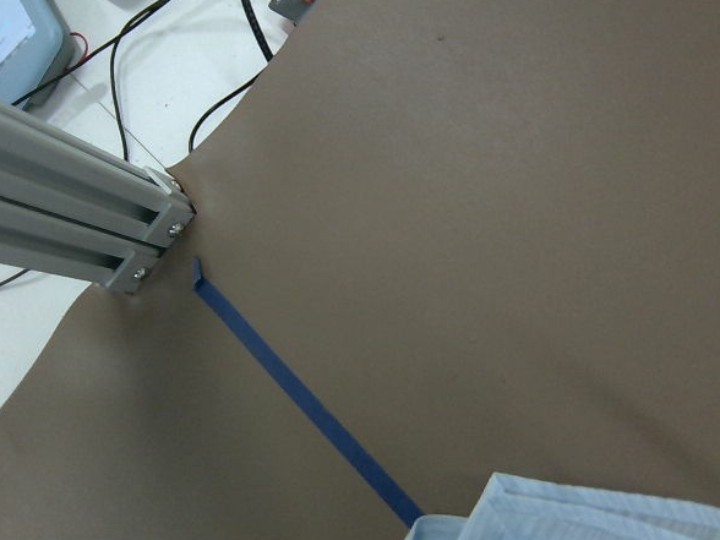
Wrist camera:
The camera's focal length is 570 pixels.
Estimate how far the spot at (615, 390) lies from the spot at (236, 330) in the physical scene.
A) 29 centimetres B) 19 centimetres
Answer: B
i need the depth for the spot at (236, 330)
A) 16 centimetres B) 9 centimetres C) 31 centimetres
Answer: C
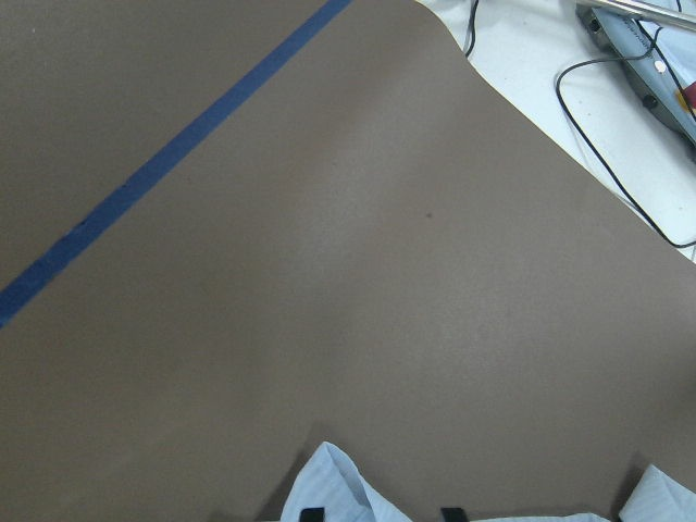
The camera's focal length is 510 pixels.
Estimate how far the spot at (311, 198) lies from the spot at (298, 458) in the physical scene.
A) 12 centimetres B) 6 centimetres C) 1 centimetre D) 3 centimetres
Answer: A
i need the depth for the spot at (298, 458)
A) 22 centimetres B) 12 centimetres
Answer: A
